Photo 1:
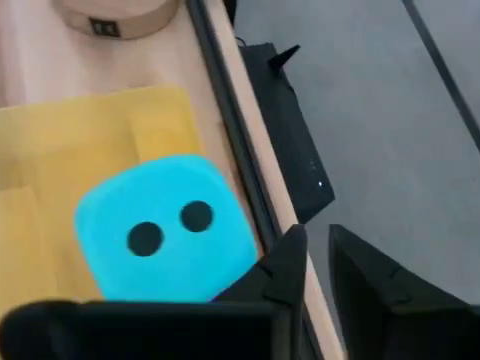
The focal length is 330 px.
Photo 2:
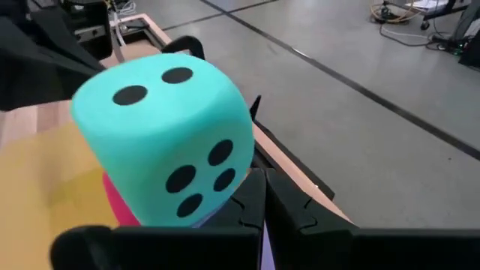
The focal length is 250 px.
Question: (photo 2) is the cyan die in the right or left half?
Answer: left

